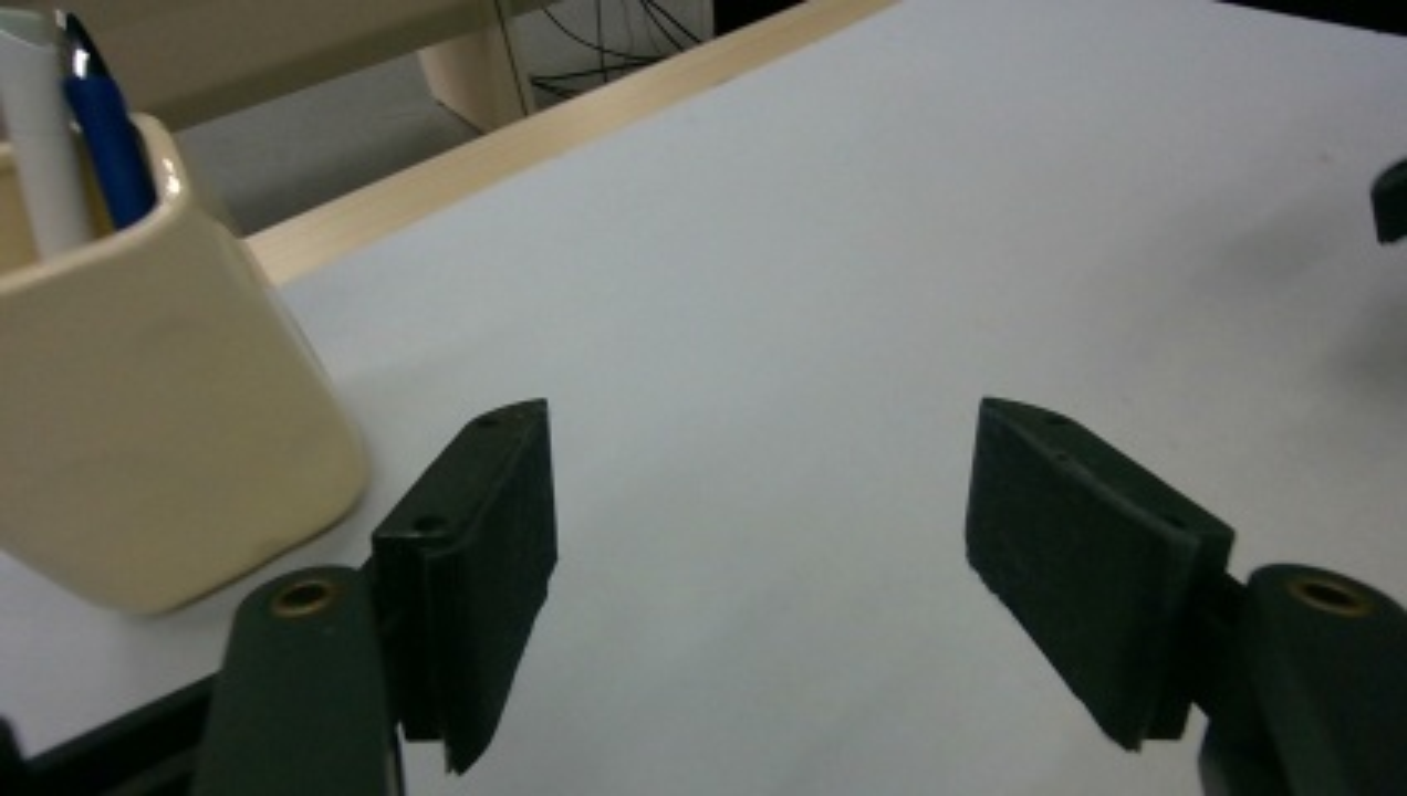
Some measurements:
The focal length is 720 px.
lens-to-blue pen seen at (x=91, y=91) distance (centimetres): 18.3
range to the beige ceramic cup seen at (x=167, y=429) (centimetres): 17.5
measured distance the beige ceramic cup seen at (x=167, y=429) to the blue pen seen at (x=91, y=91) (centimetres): 9.0
